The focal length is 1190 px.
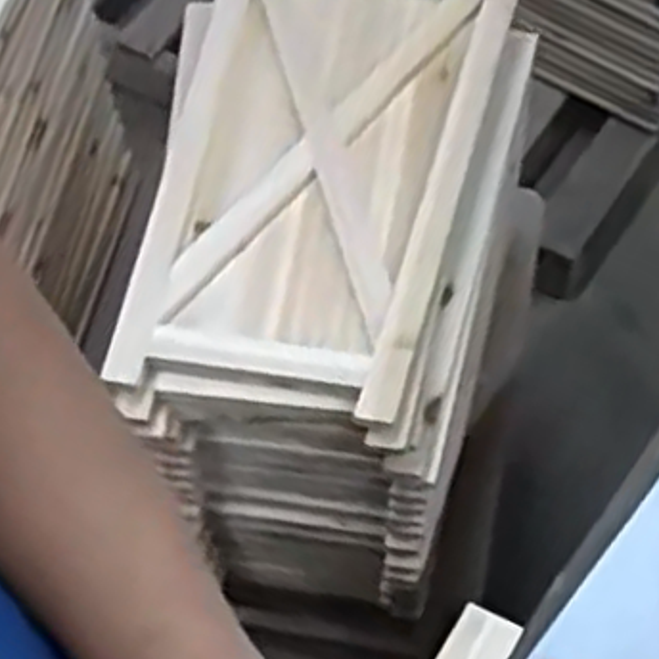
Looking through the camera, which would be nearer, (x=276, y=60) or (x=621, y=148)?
(x=276, y=60)

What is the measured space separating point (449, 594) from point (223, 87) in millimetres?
502

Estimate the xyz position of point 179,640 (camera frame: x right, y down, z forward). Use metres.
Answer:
(-0.056, 0.117, 0.439)

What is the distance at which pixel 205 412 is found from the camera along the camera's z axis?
858 millimetres

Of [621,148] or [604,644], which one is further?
[621,148]

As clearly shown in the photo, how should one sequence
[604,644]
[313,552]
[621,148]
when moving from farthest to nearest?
[621,148] → [313,552] → [604,644]

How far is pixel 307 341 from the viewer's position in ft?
2.707

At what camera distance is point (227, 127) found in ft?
3.096

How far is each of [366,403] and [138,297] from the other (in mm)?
187

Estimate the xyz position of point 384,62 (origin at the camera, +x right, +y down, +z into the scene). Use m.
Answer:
(0.046, -0.223, 1.002)

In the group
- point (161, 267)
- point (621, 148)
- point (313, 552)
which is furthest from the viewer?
point (621, 148)

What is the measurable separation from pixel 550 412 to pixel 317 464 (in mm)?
953

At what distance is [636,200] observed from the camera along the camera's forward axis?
1.866 metres

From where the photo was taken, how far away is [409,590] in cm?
95.4

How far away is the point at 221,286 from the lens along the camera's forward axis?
0.862 meters

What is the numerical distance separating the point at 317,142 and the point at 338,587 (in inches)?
14.56

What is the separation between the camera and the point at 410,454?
822 millimetres

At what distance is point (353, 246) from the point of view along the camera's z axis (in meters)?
0.878

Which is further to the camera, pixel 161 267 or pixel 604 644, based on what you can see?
pixel 161 267

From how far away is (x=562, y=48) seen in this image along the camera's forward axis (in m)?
1.696

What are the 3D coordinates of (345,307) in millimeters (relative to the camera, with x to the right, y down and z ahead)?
(12, -15, 843)

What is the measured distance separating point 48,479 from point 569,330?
1.434 meters

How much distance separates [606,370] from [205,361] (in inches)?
41.93
